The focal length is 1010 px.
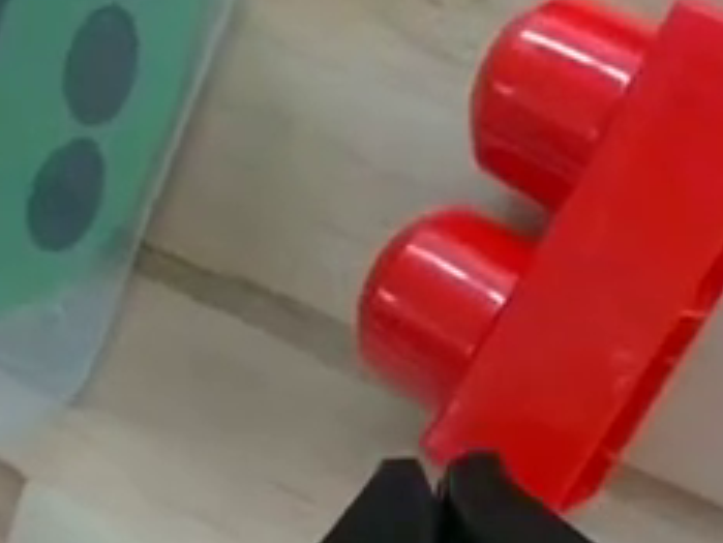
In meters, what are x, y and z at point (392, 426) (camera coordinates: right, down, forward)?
(0.005, 0.025, 0.159)

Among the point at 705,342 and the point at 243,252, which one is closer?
the point at 705,342

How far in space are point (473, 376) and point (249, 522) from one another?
6.1cm

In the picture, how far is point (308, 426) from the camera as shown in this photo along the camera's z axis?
0.164 metres

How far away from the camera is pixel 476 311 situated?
0.423 feet

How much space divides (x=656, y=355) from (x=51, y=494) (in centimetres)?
11.4

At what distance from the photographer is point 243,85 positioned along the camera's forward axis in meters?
0.167

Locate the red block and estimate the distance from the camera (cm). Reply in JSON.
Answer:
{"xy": [631, 249], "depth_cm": 11.7}

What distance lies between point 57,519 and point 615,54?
12.5 centimetres

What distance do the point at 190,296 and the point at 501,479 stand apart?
0.086 meters

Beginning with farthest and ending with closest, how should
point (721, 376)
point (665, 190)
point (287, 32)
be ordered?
point (287, 32)
point (721, 376)
point (665, 190)

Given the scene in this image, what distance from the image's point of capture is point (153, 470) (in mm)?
173

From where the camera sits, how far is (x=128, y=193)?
0.164 metres

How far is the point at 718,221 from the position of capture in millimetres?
114

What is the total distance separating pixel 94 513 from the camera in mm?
177

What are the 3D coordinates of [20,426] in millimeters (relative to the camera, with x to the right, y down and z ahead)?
(-63, 29, 181)

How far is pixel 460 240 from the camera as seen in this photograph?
0.440 ft

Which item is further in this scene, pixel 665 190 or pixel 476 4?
pixel 476 4
